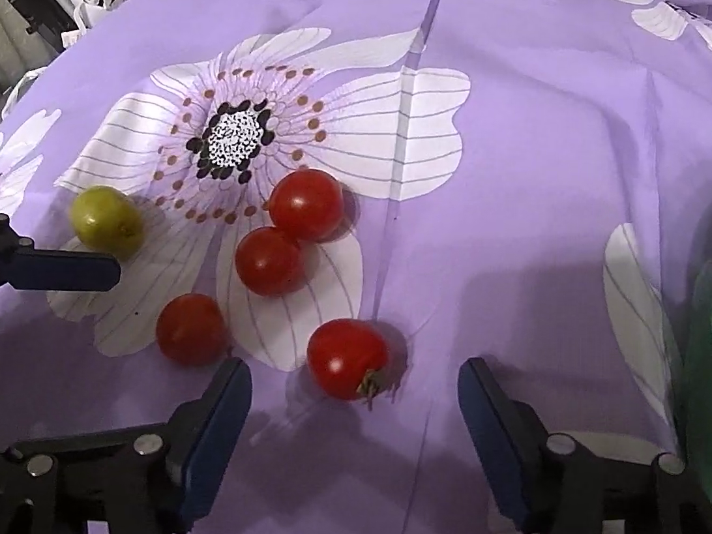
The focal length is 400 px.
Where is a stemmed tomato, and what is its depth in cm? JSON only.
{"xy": [347, 359], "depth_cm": 12.4}
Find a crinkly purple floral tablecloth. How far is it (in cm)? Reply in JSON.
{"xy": [555, 111], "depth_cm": 16.3}
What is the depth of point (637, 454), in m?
0.085
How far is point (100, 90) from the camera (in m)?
0.279
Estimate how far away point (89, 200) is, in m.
0.168
